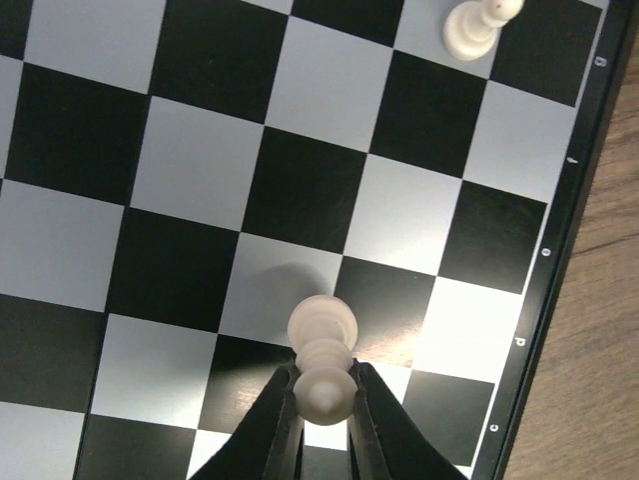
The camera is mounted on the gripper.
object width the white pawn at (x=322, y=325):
12 mm
